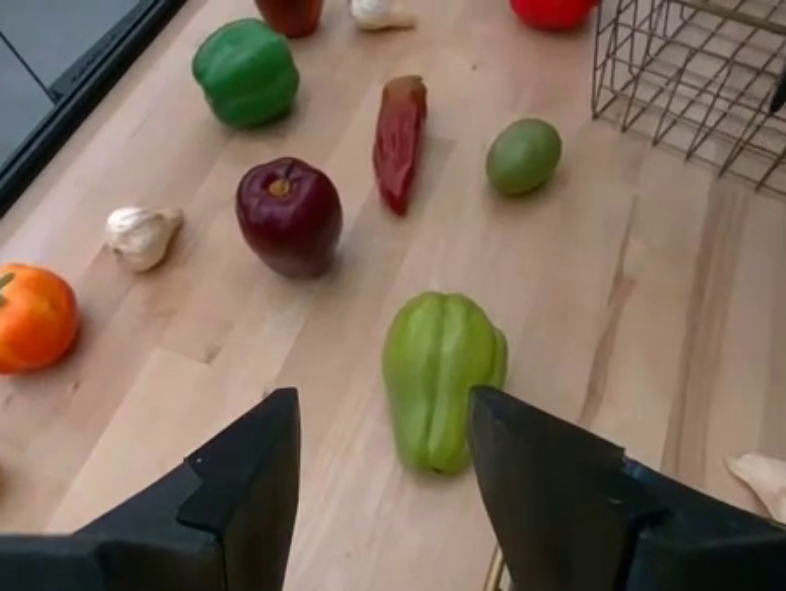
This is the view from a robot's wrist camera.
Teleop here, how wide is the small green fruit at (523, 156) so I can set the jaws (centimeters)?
5.9cm
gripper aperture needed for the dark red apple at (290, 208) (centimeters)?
6.8cm
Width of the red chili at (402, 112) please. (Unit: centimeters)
3.4cm
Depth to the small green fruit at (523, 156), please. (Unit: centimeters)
40.1cm
